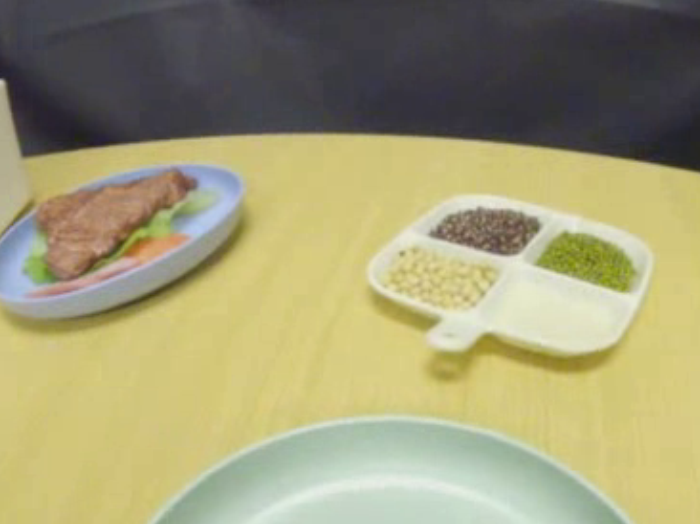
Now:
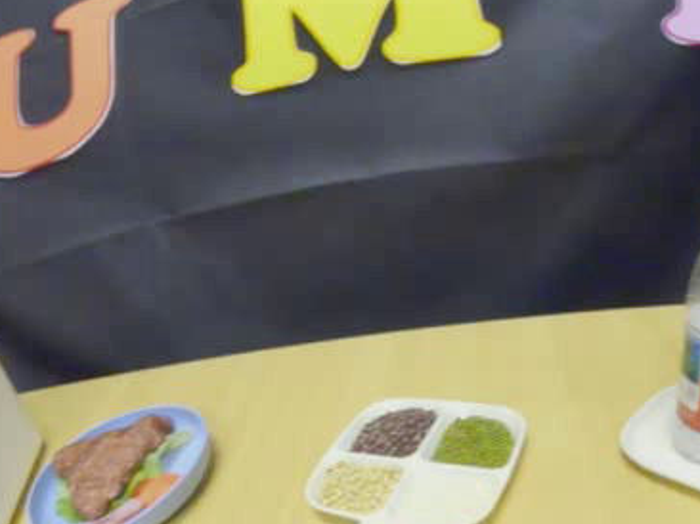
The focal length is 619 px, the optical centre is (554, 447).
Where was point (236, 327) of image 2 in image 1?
[290, 118]
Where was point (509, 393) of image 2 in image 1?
[630, 222]
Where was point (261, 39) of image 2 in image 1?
out of view
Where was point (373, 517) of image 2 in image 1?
[460, 316]
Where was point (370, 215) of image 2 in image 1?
[485, 25]
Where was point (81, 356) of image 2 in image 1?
[107, 126]
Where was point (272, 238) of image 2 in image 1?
[366, 28]
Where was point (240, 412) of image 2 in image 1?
[284, 183]
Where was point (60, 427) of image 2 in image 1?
[58, 181]
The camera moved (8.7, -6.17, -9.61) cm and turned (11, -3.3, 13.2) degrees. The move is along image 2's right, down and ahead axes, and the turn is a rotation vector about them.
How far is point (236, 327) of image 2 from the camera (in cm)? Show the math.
Same point in image 1: (290, 118)
Lens distortion: too large to triangulate
Depth: about 78.9 cm
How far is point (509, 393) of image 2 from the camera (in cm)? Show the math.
Same point in image 1: (630, 222)
Lens distortion: too large to triangulate
Depth: about 58.6 cm
